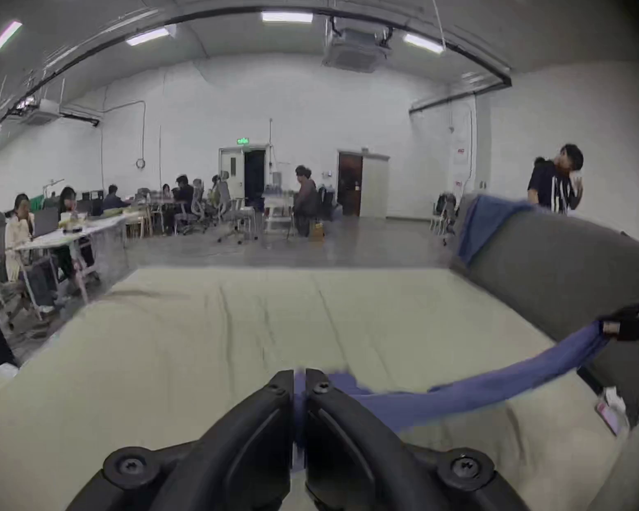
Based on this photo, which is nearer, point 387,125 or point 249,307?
point 249,307

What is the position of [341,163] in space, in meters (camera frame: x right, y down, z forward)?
(0.701, -2.769, 6.726)

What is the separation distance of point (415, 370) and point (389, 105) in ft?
26.151

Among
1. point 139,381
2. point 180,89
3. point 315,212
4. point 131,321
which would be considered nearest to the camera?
point 139,381

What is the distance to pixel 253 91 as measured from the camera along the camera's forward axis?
5616mm

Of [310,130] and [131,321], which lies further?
[310,130]

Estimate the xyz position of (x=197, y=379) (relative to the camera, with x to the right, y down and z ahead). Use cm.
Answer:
(-29.6, 30.5, 46.6)

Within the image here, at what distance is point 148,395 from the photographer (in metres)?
0.379

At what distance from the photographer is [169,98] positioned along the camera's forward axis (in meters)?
5.136

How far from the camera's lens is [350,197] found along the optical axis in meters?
7.094

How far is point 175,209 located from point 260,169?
3.069 metres

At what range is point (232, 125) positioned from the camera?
5827 mm

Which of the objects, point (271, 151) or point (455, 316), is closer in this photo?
point (455, 316)

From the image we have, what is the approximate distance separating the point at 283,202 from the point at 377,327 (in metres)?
2.988

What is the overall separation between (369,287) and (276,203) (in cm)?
265.4

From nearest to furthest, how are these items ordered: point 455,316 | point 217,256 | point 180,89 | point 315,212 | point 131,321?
1. point 131,321
2. point 455,316
3. point 217,256
4. point 315,212
5. point 180,89

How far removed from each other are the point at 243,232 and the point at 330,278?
10.732 feet

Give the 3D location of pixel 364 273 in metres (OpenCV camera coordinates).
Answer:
(0.242, 0.098, 1.249)

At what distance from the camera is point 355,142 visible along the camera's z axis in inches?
259.03

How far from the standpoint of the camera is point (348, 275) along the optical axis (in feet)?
3.960

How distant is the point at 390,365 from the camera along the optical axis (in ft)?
1.889

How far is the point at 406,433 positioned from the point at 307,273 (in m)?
0.920

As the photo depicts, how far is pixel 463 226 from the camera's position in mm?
1223
